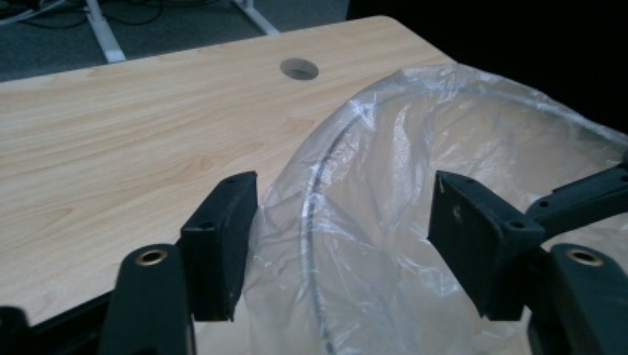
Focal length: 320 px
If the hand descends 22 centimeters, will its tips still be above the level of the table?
No.

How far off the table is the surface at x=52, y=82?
0.0 centimeters.

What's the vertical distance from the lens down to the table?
23.2 centimeters.

